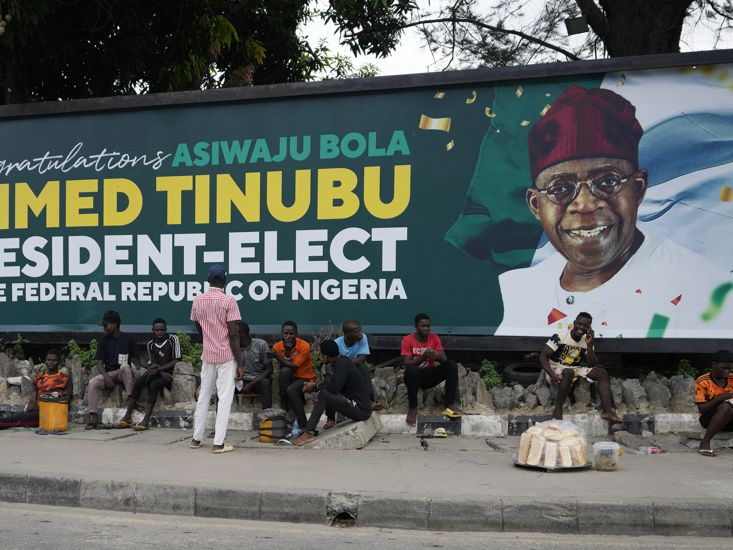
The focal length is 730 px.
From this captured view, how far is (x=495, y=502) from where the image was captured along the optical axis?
16.8 ft

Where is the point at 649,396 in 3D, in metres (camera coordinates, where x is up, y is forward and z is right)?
(-1.35, 8.19, 3.16)

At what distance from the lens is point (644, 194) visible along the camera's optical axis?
853 cm

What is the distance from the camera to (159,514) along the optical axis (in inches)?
214

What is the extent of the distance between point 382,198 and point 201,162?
2523 mm

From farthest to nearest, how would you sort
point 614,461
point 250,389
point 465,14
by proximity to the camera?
point 465,14, point 250,389, point 614,461

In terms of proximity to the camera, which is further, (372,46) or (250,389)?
(372,46)

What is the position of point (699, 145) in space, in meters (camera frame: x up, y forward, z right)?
(1.48, 8.43, 3.82)

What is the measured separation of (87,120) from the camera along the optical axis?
1005 centimetres

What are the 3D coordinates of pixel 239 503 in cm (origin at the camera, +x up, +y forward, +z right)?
(-169, 539, -94)

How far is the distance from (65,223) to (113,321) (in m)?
2.20

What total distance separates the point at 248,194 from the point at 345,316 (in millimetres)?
2069

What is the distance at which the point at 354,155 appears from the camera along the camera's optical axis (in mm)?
9276

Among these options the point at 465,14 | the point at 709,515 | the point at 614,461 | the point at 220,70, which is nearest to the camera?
the point at 709,515

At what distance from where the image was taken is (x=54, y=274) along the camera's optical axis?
1012 centimetres

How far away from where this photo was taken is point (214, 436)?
7.59 metres

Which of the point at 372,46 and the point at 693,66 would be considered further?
the point at 372,46

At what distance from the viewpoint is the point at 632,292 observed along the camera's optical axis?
8509 millimetres

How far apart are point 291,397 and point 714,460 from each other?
418 centimetres

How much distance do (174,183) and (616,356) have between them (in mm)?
6310

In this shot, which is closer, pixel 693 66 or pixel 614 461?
pixel 614 461

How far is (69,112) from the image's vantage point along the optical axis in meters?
10.1

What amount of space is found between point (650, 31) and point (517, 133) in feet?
14.7
